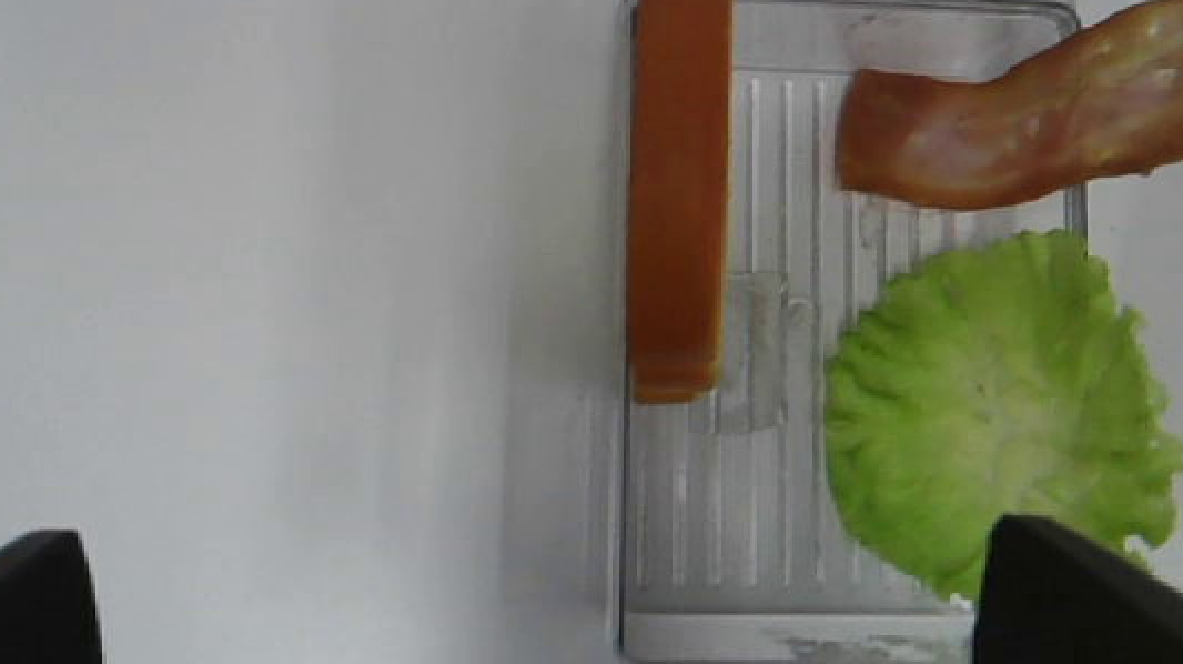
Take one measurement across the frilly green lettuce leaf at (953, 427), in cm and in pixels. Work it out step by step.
True size ~ 9.5 cm
Endpoints: (828, 458), (1153, 379)
Size in the image = sqrt((1153 - 828)**2 + (458 - 379)**2) = 334 px
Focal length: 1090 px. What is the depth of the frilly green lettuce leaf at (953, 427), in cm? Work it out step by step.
Distance from the camera = focal length * true size / size in the image = 1090 * 9.5 / 334 = 31.0 cm
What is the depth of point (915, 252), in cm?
35.9
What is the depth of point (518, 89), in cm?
35.0
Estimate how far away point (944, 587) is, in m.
0.334
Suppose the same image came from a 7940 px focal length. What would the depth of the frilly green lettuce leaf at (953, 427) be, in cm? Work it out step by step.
Distance from the camera = focal length * true size / size in the image = 7940 * 9.5 / 334 = 225.8 cm
